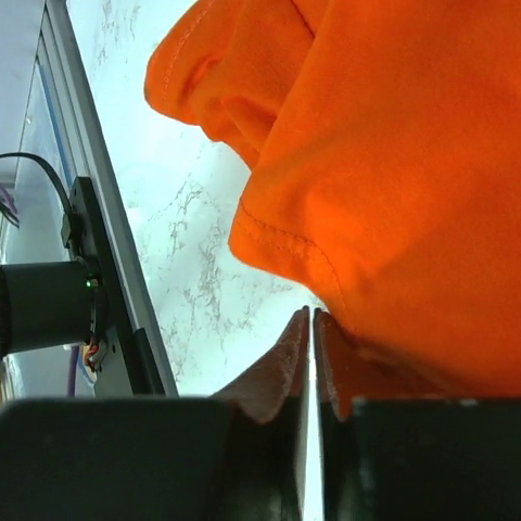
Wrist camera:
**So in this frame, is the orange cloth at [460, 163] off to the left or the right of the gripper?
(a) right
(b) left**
a

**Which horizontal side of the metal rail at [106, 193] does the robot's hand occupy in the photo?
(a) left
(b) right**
b

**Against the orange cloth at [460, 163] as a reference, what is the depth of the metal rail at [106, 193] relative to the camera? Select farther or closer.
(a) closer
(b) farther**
b

